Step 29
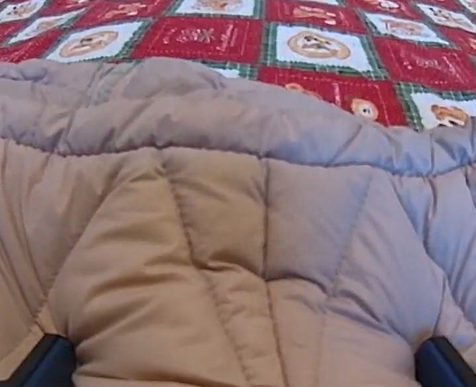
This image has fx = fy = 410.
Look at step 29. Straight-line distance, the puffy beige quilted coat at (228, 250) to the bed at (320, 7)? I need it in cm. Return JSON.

{"result_cm": 37.2}

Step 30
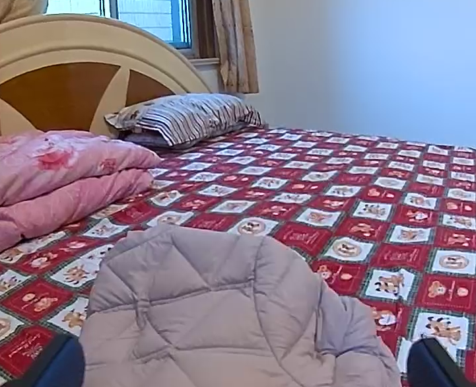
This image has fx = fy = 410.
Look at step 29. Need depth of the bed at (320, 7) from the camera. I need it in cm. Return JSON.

{"result_cm": 39.5}

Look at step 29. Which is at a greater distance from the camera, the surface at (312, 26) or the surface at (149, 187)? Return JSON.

{"result": "surface at (312, 26)"}

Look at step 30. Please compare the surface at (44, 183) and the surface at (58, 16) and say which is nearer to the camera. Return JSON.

{"result": "surface at (44, 183)"}

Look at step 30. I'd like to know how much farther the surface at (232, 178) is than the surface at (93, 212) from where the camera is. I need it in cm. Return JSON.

{"result_cm": 17.5}

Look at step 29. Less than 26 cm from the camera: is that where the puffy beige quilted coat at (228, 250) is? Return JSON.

{"result": true}

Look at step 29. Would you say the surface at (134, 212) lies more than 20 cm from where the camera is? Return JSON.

{"result": false}

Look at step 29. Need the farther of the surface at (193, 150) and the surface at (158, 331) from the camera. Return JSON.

{"result": "surface at (193, 150)"}

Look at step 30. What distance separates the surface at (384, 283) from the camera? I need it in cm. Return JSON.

{"result_cm": 56.7}

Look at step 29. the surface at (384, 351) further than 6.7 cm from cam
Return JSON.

{"result": true}

